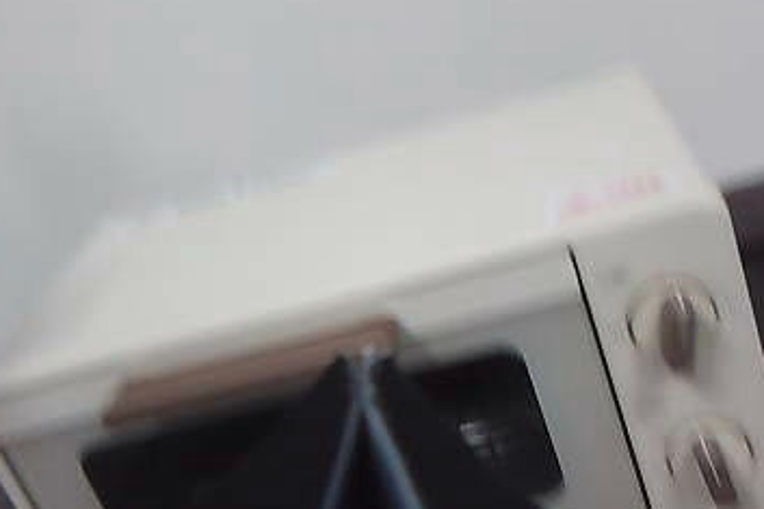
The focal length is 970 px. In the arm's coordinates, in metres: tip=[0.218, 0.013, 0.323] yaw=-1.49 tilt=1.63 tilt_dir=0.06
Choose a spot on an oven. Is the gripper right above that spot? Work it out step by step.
Oven: pixel (397, 325)
Spot straight below the gripper: below the image
Gap right in the image ≈ -0.020 m
Gap up in the image ≈ 0.261 m
Image right, in the arm's axes = (cos(yaw), sin(yaw)) = (cos(-1.49), sin(-1.49)) = (0.081, -0.997)
Image up, in the arm's axes = (-sin(yaw), cos(yaw)) = (0.997, 0.081)
Move = gap right × image right + gap up × image up = -0.020 × (0.081, -0.997) + 0.261 × (0.997, 0.081) = (0.259, 0.041) m
Target = tip + move = (0.218, 0.013) + (0.259, 0.041) = (0.477, 0.054) m
Distance to move = √(0.259² + 0.041²) = 0.262 m
Lined up (within 0.02 m)? 0.262 ≥ 0.02, so no
